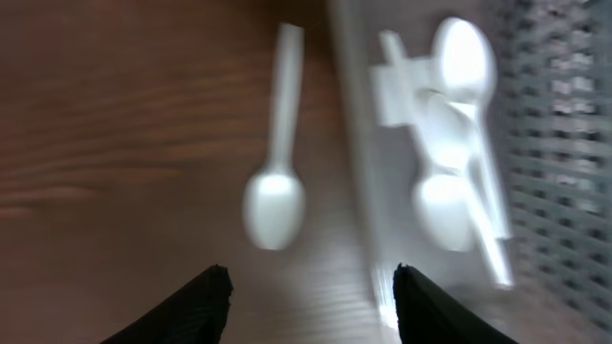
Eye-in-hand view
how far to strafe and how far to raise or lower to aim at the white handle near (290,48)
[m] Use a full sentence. In the plane normal to the approach direction, the tool must move to align with the white handle near (290,48) by 0.013 m left and 0.054 m up.
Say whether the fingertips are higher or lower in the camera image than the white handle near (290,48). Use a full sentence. In the camera image, the fingertips appear lower than the white handle near (290,48).
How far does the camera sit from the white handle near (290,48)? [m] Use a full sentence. By my estimate, the white handle near (290,48) is 0.226 m from the camera.
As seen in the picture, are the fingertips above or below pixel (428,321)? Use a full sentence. The fingertips appear above pixel (428,321) in the picture.
